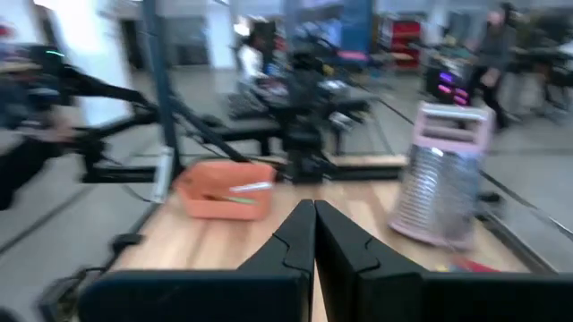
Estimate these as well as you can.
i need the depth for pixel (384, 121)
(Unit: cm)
404.3 centimeters
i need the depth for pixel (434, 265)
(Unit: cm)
51.2 centimeters
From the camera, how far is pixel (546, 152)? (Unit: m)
3.279 meters
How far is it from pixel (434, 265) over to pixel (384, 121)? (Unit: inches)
148.6 inches
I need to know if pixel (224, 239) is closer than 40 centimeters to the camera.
Nope
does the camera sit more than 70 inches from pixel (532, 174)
Yep
